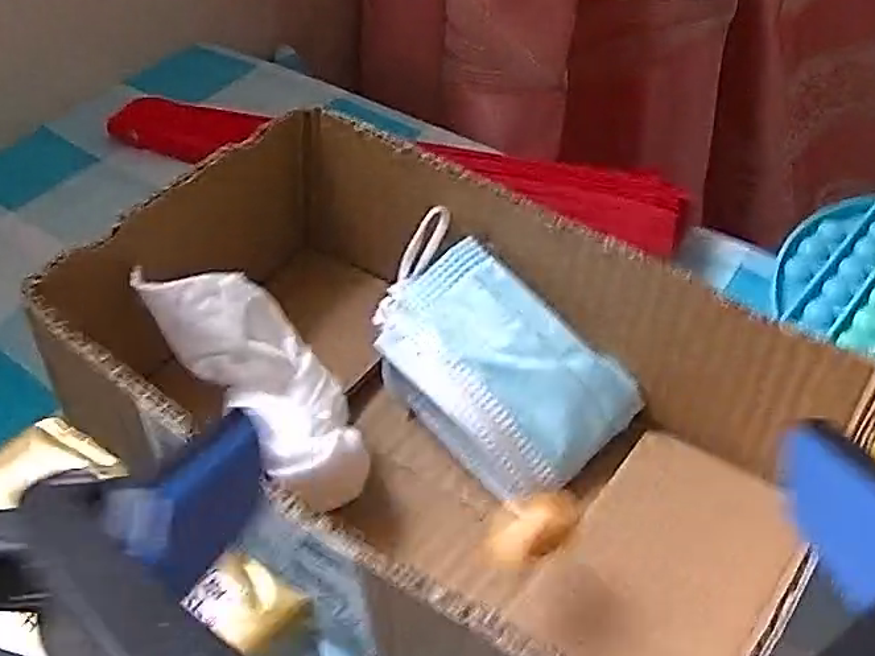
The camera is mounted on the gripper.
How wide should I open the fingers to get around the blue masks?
~5.6 cm

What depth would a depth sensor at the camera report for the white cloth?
~28.1 cm

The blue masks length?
~8.7 cm

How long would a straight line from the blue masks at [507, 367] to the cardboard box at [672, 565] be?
~8.1 cm

